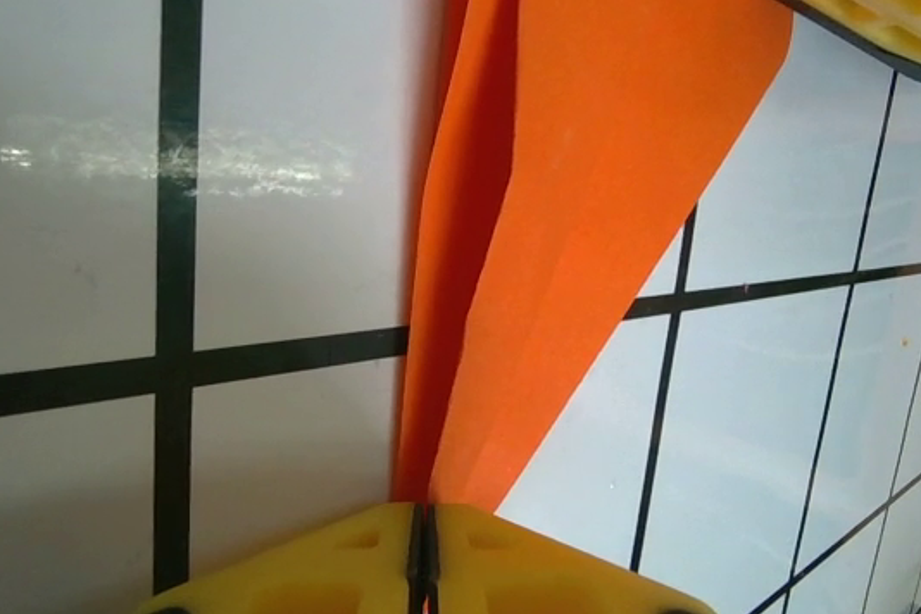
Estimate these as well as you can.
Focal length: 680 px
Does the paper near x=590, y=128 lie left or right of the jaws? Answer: right
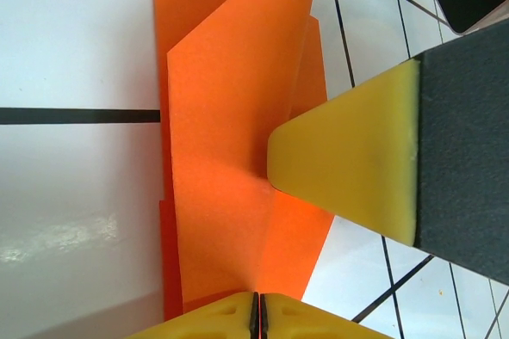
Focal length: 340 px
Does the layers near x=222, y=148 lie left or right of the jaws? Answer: left
